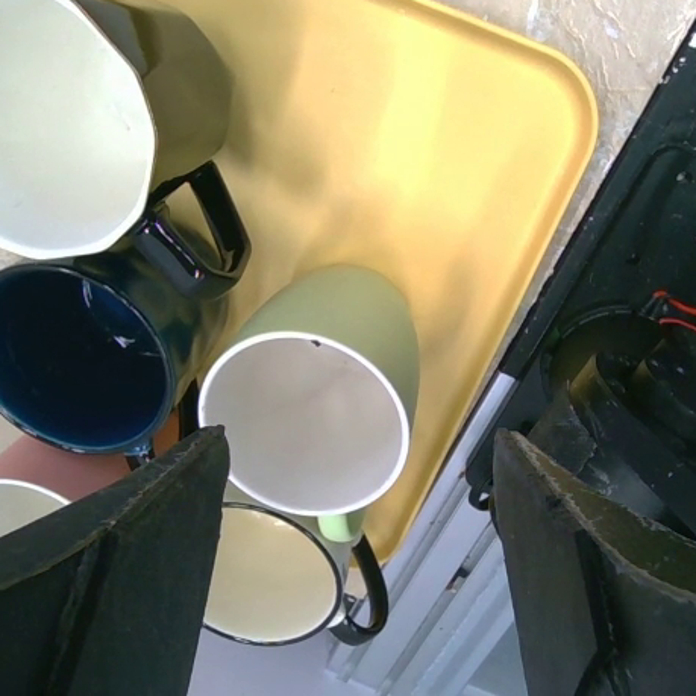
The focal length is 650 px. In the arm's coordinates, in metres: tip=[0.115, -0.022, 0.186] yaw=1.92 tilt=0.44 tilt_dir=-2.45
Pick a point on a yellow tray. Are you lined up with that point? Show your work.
Yellow tray: at (405, 156)
Where the gripper would land: (432, 232)
Gap right in the picture ≈ -0.014 m
Gap up in the picture ≈ 0.035 m
Picture right, in the arm's axes = (cos(yaw), sin(yaw)) = (cos(1.92), sin(1.92)) = (-0.342, 0.940)
Picture up, in the arm's axes = (-sin(yaw), cos(yaw)) = (-0.940, -0.342)
Move = gap right × picture right + gap up × picture up = -0.014 × (-0.342, 0.940) + 0.035 × (-0.940, -0.342) = (-0.028, -0.025) m
Goal = tip + move = (0.115, -0.022) + (-0.028, -0.025) = (0.087, -0.047) m
Distance to move = √((-0.028)² + (-0.025)²) = 0.038 m
Lined up (within 0.02 m)? 0.038 ≥ 0.02, so no
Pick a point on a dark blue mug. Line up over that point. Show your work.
Dark blue mug: at (93, 328)
Where the gripper would land: (432, 232)
Gap right in the picture ≈ -0.169 m
Gap up in the picture ≈ -0.053 m
Picture right, in the arm's axes = (cos(yaw), sin(yaw)) = (cos(1.92), sin(1.92)) = (-0.342, 0.940)
Picture up, in the arm's axes = (-sin(yaw), cos(yaw)) = (-0.940, -0.342)
Move = gap right × picture right + gap up × picture up = -0.169 × (-0.342, 0.940) + (-0.053) × (-0.940, -0.342) = (0.108, -0.141) m
Goal = tip + move = (0.115, -0.022) + (0.108, -0.141) = (0.223, -0.163) m
Distance to move = √(0.108² + (-0.141)²) = 0.178 m
Lined up already (within 0.02 m)? 0.178 ≥ 0.02, so no
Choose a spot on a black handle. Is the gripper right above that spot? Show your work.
Black handle: at (203, 279)
Where the gripper would land: (432, 232)
Gap right in the picture ≈ -0.071 m
Gap up in the picture ≈ 0.007 m (measured parallel to the ground, though from here the point appears below the landing spot)
Picture right, in the arm's axes = (cos(yaw), sin(yaw)) = (cos(1.92), sin(1.92)) = (-0.342, 0.940)
Picture up, in the arm's axes = (-sin(yaw), cos(yaw)) = (-0.940, -0.342)
Move = gap right × picture right + gap up × picture up = -0.071 × (-0.342, 0.940) + 0.007 × (-0.940, -0.342) = (0.018, -0.069) m
Goal = tip + move = (0.115, -0.022) + (0.018, -0.069) = (0.133, -0.091) m
Distance to move = √(0.018² + (-0.069)²) = 0.071 m
Lined up (within 0.02 m)? 0.071 ≥ 0.02, so no
